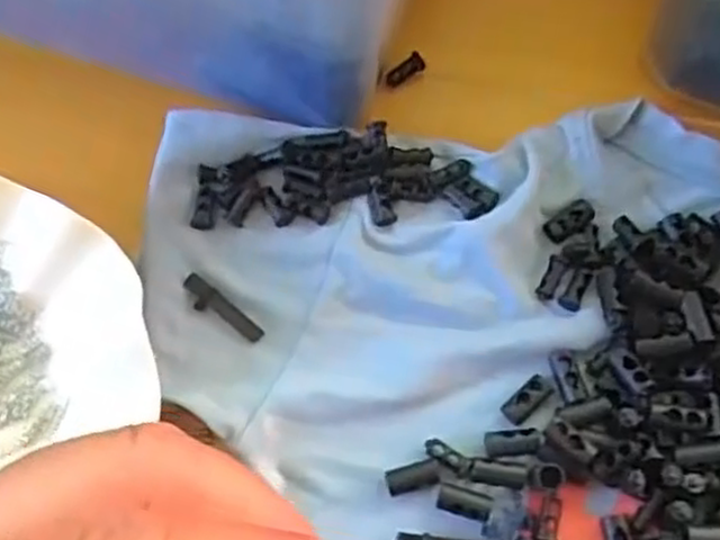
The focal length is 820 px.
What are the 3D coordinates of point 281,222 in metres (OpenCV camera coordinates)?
(-0.030, -0.018, 0.314)

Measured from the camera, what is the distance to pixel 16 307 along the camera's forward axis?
0.976 ft

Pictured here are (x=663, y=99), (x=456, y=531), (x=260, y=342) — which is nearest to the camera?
(x=456, y=531)

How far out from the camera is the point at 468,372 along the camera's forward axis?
0.956 ft

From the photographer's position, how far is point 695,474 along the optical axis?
0.268m

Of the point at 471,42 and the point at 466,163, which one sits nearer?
the point at 466,163

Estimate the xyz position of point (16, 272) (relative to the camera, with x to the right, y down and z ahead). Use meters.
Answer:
(-0.125, 0.001, 0.300)

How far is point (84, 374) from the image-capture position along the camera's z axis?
0.946 ft

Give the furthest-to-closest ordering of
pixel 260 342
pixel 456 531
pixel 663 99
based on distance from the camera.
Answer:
pixel 663 99 → pixel 260 342 → pixel 456 531

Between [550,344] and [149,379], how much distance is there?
5.53 inches

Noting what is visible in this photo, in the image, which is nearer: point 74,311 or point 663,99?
point 74,311

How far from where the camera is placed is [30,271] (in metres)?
0.298

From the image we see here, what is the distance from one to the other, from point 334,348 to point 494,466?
6.9cm

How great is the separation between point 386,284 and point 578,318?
0.071 m

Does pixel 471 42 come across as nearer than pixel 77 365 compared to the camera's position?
No

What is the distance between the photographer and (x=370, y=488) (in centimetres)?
27.8

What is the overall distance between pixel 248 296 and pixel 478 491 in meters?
0.108

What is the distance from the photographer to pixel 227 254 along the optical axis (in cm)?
31.0

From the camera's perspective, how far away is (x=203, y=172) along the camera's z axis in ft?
1.035

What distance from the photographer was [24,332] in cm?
29.7

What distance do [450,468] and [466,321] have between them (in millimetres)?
53

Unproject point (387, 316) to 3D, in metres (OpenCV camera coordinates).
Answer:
(0.010, 0.017, 0.300)

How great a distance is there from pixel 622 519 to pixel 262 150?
0.186 metres
